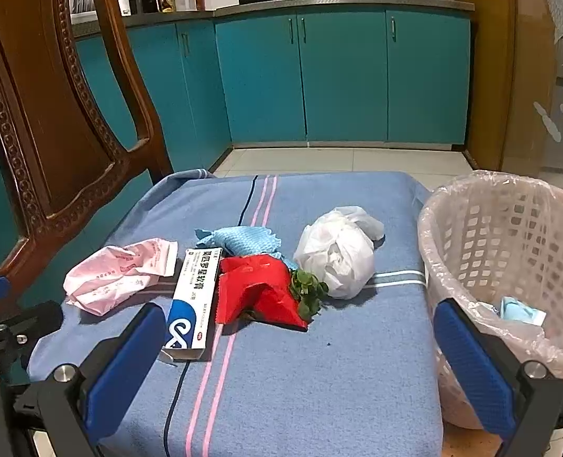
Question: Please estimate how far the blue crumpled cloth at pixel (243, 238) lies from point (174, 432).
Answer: 20.8 cm.

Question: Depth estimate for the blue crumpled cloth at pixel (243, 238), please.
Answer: 34.4 cm.

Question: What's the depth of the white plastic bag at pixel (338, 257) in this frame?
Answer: 27.6 cm.

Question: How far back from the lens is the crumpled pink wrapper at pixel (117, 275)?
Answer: 32.4 cm.

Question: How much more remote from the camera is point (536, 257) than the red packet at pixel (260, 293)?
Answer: 6.2 cm.

